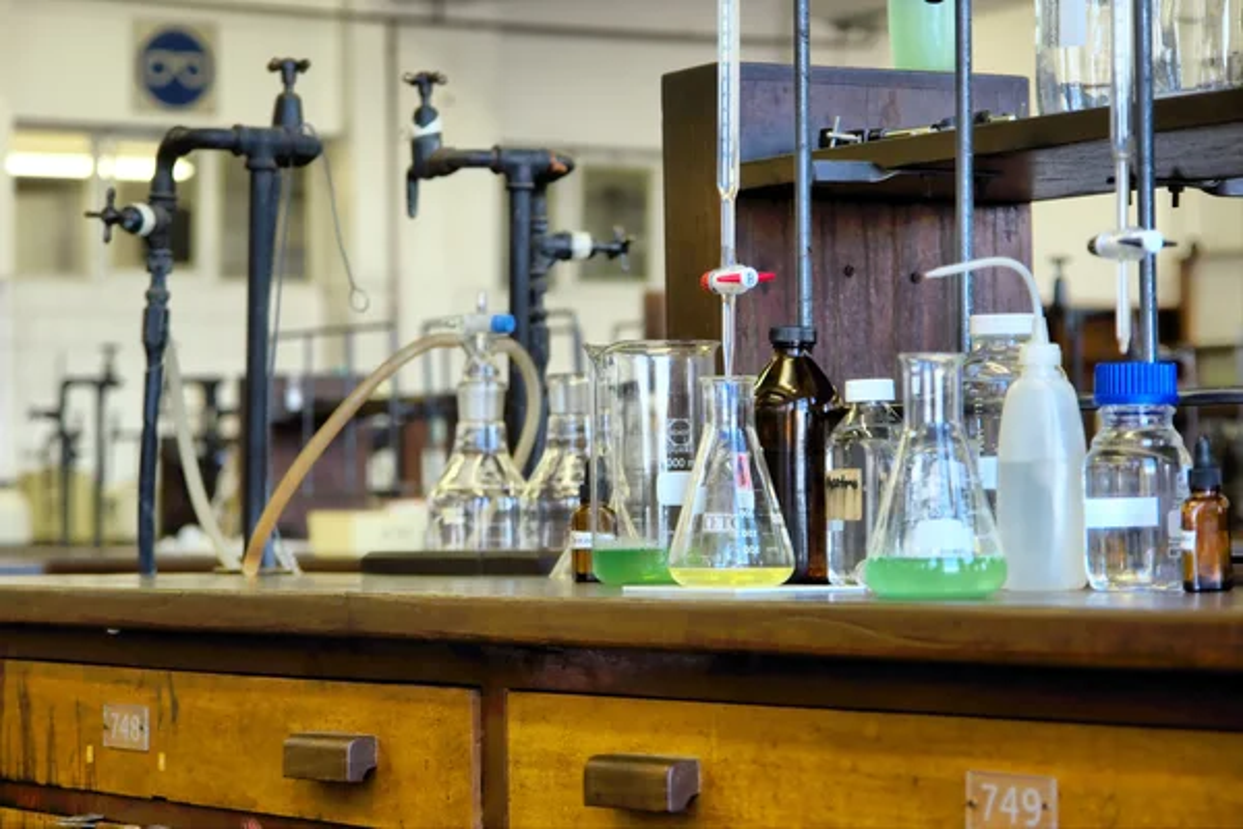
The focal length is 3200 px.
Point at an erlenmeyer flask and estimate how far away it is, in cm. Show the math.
Location: (933, 498)
Edge pixels: (931, 355), (935, 597)
Apparent size = sqrt((935 - 931)^2 + (597 - 355)^2) = 242 px
Actual size ≈ 14.3 cm
Depth = focal length * actual size / apparent size = 3200 * 14.3 / 242 = 189.1 cm
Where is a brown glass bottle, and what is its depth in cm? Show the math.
Location: (798, 442)
Edge pixels: (788, 326), (808, 583)
Apparent size = sqrt((808 - 788)^2 + (583 - 326)^2) = 258 px
Actual size ≈ 16.7 cm
Depth = focal length * actual size / apparent size = 3200 * 16.7 / 258 = 207.1 cm
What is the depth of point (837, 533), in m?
2.060
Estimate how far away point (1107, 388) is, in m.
1.901
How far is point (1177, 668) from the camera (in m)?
1.667
